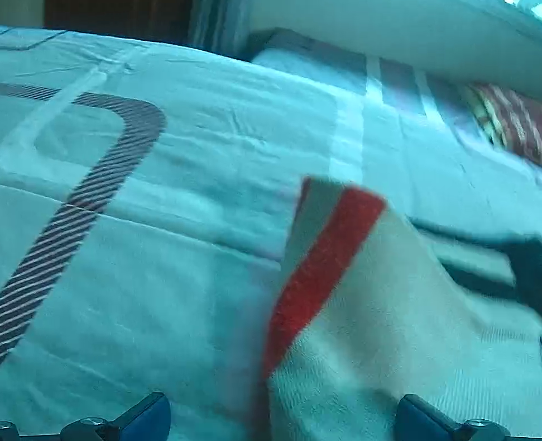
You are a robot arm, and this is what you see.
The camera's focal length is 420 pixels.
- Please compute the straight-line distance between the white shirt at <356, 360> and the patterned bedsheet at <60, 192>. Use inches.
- About 7.3 inches, straight-line.
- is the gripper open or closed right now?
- The gripper is open, with its two fingertips well apart at the bottom of the view.
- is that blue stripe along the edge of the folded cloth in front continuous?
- The stripe there is red, not blue.
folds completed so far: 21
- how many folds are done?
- 21 folds
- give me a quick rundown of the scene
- The camera looks across a bed covered in a pale bluish sheet with dark striped bands. A light-coloured piece of fabric with a red stripe stands bunched up in front, with dark stripes to its right. More striped and patterned fabric lies toward the back, and the gripper tips show at the bottom edge.
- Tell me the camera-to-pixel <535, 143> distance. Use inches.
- I'd estimate 41.6 inches.
